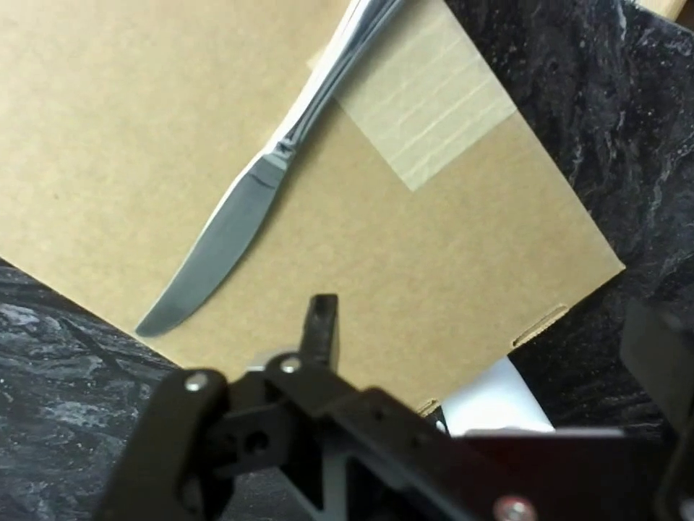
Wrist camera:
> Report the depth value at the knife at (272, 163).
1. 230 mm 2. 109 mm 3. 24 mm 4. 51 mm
1.
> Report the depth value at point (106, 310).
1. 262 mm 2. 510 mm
1.
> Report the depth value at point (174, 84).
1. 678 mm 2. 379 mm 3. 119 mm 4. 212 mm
4.
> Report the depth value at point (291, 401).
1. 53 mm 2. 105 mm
2.
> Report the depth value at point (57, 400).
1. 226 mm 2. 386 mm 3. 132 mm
2.
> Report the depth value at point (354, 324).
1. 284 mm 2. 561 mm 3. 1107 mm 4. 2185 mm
1.
